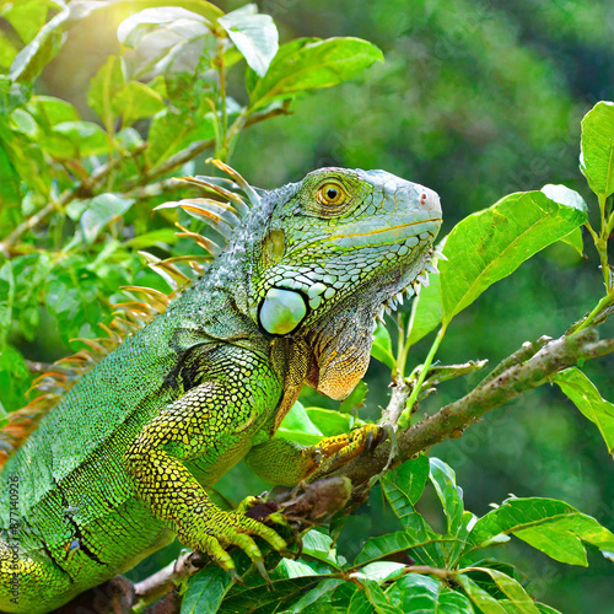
From the lens, point (332, 372) is about 43.3 cm away.
Seen from the camera, the leaf stem at (421, 378) lies at a depth of 41.1 cm.
From the lens, the green leaf at (500, 244) is about 39.0 cm away.
The range from the camera to point (316, 187) is 42.2 cm.
The distance from the camera to point (140, 402) is 42.8 cm.
The distance between the lens and point (328, 376) is 43.4 cm.
